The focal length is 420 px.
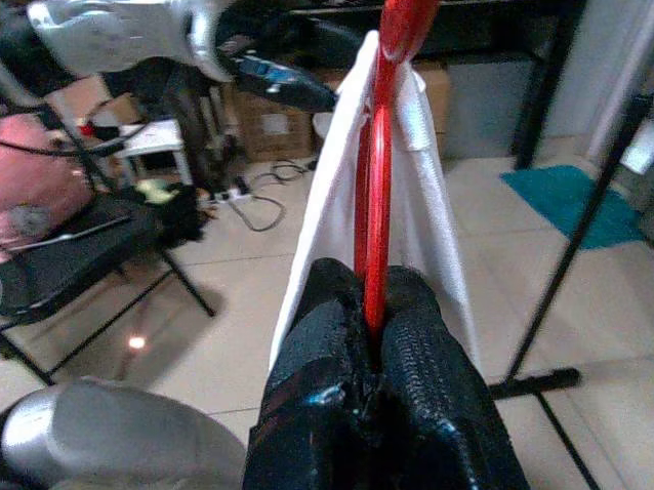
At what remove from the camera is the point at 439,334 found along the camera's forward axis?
66 millimetres

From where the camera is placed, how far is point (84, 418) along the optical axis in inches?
12.33

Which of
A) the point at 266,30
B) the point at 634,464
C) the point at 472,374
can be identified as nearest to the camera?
the point at 472,374

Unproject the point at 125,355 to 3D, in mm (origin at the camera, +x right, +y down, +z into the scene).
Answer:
(-507, 277, 1038)

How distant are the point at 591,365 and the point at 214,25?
1040 millimetres

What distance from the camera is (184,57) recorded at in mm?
266

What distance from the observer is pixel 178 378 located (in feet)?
3.214

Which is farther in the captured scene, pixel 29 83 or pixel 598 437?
pixel 598 437

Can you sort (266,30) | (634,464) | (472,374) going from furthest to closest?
(634,464) → (266,30) → (472,374)

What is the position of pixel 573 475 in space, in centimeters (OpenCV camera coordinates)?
(48.8, 45.6, 82.3)

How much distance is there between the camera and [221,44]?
0.794ft

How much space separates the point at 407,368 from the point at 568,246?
76.1 centimetres

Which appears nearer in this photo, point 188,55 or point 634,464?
point 188,55

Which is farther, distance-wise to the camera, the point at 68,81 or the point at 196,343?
the point at 196,343

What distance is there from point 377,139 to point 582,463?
1009 millimetres

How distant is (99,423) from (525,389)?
2.773 feet

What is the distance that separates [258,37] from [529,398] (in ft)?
3.034

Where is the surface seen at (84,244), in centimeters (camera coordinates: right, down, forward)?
(-52.9, -0.1, 89.7)

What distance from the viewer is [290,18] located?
0.255 meters

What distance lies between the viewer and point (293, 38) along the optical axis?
10.17 inches

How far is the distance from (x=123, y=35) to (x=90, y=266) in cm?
72.1

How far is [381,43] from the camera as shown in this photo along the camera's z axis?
0.255ft

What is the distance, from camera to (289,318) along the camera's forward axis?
0.245 ft
